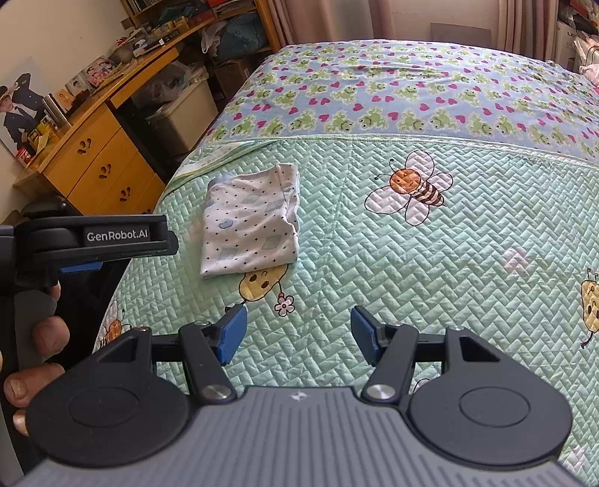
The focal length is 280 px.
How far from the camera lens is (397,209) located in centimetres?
44.8

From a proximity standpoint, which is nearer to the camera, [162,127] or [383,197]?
[383,197]

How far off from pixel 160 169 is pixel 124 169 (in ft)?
1.163

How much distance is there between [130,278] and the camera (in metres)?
0.500

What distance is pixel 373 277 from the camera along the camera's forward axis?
0.390 metres

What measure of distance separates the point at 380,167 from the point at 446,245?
8.19 inches

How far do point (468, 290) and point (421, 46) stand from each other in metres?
1.023

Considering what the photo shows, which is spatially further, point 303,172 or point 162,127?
point 162,127

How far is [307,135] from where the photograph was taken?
619 millimetres

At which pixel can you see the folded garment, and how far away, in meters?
(251, 221), 0.467 meters

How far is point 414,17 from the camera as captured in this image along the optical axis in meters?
1.346

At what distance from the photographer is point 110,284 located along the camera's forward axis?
32.97 inches

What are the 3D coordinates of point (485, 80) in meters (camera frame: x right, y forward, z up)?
(0.591, 0.635, 0.522)

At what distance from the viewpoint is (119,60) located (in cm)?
119.5

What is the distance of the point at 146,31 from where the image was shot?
1.229 m

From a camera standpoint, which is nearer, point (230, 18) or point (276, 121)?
point (276, 121)

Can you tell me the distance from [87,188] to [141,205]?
31.9 cm

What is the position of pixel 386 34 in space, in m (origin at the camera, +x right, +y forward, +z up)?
(0.586, 1.437, 1.421)
